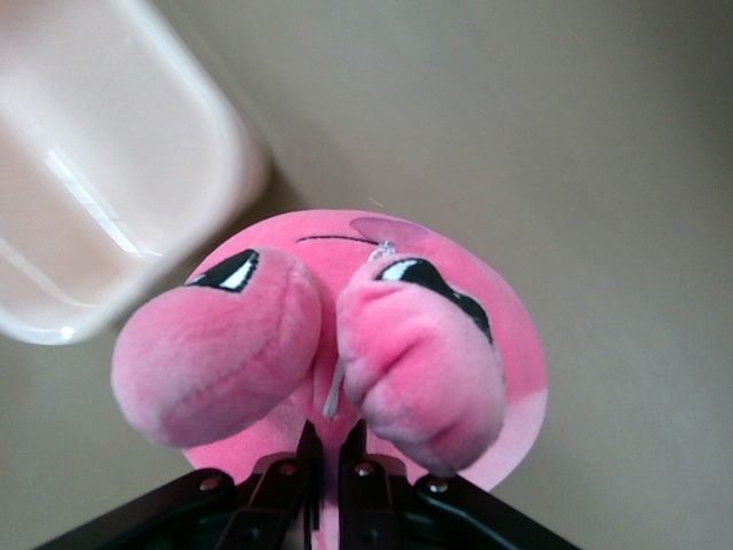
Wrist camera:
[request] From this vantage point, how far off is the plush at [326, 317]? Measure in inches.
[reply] Its depth is about 5.4 inches.
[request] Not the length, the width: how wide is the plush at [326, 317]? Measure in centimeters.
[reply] Maybe 9.1 centimeters.
